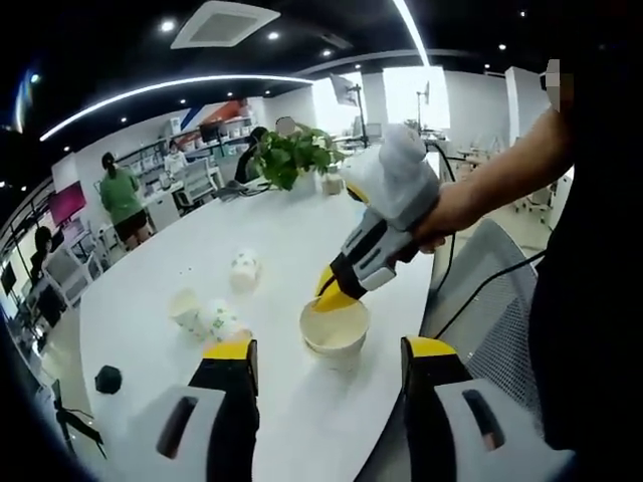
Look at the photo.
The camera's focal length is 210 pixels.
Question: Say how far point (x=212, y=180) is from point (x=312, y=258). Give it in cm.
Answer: 295.5

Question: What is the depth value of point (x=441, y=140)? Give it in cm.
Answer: 273.8

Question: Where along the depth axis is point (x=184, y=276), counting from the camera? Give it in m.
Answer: 0.502

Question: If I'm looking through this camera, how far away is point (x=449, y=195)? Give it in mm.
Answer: 179

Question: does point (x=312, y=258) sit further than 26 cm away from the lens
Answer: yep

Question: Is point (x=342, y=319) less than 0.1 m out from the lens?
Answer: nope

